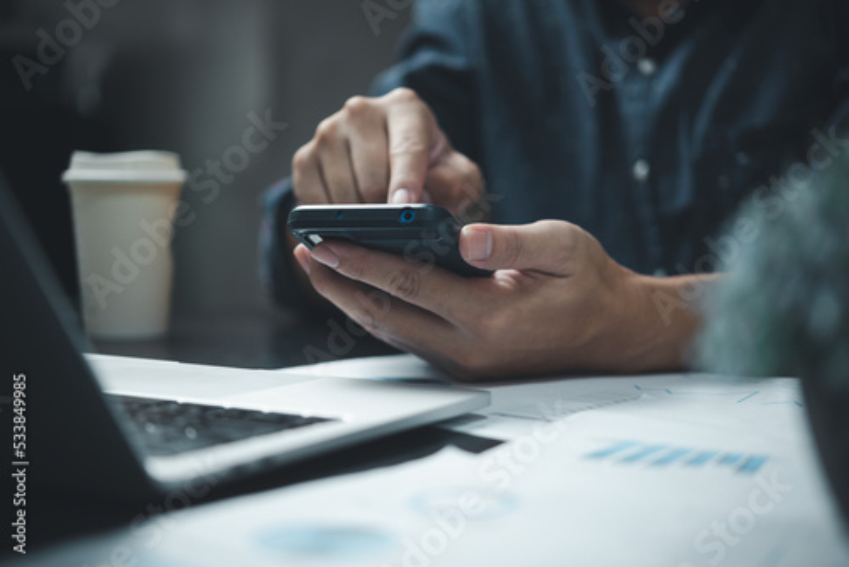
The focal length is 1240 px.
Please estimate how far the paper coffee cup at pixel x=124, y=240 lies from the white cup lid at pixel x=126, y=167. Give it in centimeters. 5 cm
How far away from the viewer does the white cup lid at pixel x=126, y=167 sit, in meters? Roughly 0.91 m.
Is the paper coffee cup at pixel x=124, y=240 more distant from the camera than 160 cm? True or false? False
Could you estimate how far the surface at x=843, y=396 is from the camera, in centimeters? 46 cm from the camera.
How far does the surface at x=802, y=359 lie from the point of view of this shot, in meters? About 0.46 m from the camera.
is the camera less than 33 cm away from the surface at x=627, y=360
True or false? False
